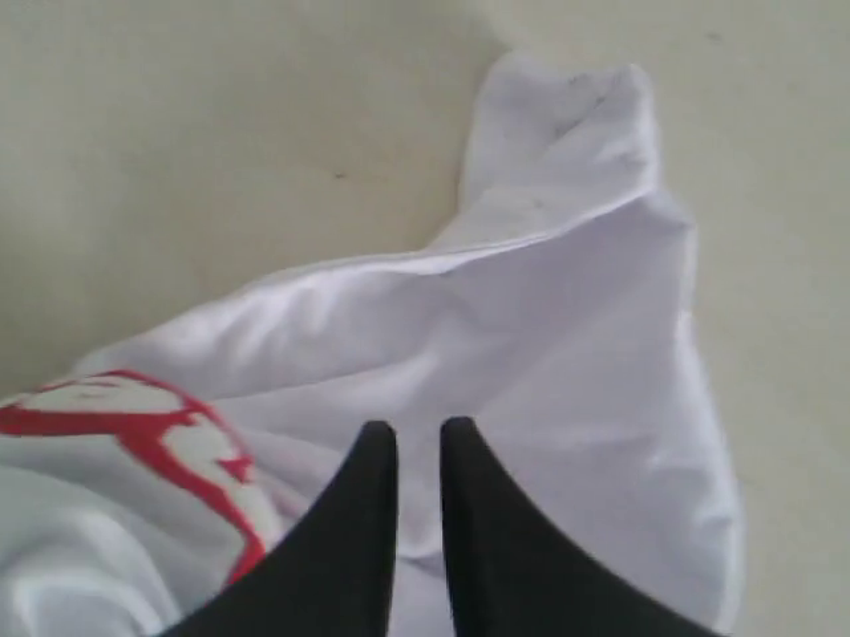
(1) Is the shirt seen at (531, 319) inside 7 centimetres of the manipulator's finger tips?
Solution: no
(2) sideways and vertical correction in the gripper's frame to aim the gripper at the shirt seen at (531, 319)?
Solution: right by 4.8 centimetres, down by 3.8 centimetres
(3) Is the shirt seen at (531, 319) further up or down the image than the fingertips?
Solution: up
